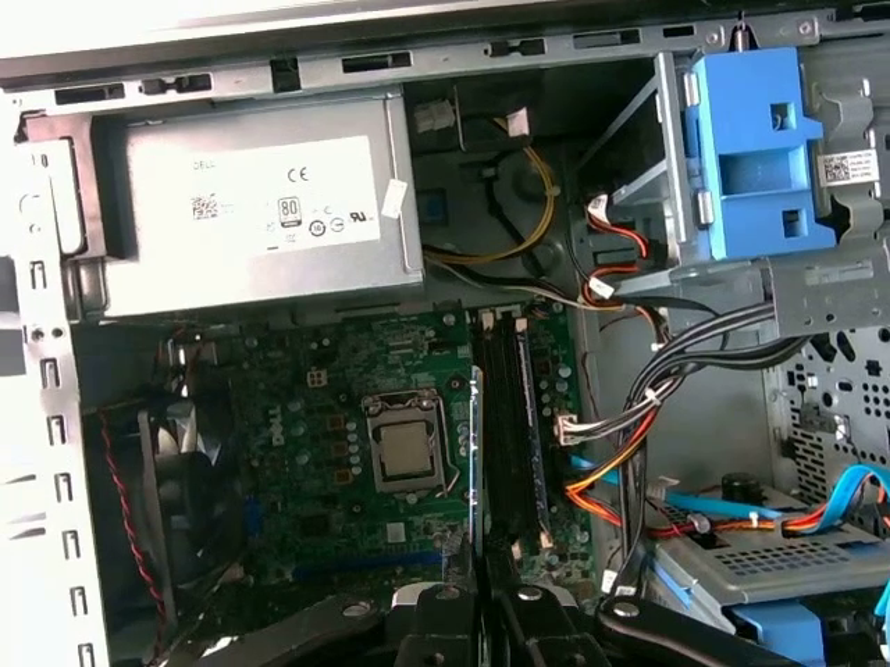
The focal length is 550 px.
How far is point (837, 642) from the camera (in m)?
0.241
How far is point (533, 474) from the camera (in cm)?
35.9
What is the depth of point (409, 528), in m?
0.369
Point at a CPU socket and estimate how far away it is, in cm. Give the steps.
Position in the image: (406, 420)
Edge pixels: (400, 391), (414, 491)
Apparent size = sqrt((414 - 400)^2 + (491 - 391)^2) = 101 px
True size ≈ 6.6 cm
Depth = focal length * true size / apparent size = 550 * 6.6 / 101 = 35.9 cm
